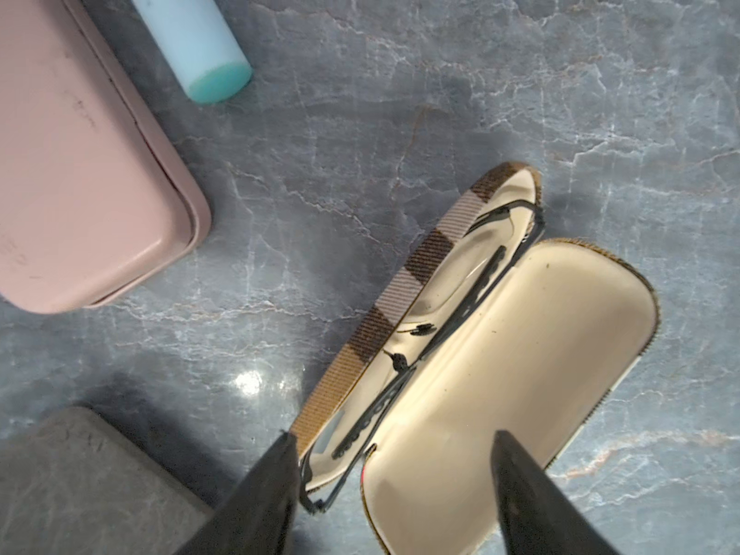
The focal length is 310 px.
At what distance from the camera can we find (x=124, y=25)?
0.128 metres

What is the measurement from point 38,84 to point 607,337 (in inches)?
8.60

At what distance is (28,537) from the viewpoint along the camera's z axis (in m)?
0.108

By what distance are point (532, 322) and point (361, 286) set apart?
8.3cm

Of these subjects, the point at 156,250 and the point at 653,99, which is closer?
the point at 156,250

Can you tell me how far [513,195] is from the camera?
11.1 cm

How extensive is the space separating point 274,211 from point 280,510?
0.348ft

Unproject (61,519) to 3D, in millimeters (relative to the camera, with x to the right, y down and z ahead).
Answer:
(-106, 78, 115)

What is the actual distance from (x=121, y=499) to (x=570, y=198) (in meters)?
0.231

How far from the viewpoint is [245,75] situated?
0.122 metres

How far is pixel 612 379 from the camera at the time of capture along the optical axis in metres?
0.116

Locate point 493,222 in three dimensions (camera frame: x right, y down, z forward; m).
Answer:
(0.048, -0.020, 0.119)

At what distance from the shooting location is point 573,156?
14.5 cm

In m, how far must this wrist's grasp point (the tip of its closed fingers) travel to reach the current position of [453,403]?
0.073

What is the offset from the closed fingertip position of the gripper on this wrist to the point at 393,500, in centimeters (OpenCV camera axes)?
(0.7, 5.5, 6.1)

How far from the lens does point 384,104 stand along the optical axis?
0.449ft

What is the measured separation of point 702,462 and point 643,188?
0.571 feet

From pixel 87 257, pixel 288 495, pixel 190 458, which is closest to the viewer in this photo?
pixel 288 495

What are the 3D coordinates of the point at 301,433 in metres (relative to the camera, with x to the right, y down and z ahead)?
(-0.024, 0.053, 0.115)

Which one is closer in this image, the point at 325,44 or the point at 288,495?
the point at 288,495

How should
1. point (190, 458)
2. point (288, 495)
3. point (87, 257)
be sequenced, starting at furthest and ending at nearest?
point (190, 458)
point (87, 257)
point (288, 495)

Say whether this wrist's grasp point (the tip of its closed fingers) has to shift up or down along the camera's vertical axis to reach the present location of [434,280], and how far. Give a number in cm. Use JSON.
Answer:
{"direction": "up", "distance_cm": 4.9}

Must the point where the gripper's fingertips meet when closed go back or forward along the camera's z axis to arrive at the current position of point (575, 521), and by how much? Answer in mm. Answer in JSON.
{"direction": "back", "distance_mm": 34}

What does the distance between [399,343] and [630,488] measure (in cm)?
19.2

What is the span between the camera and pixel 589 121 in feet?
0.468

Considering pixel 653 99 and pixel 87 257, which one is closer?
pixel 87 257

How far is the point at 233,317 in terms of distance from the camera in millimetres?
153
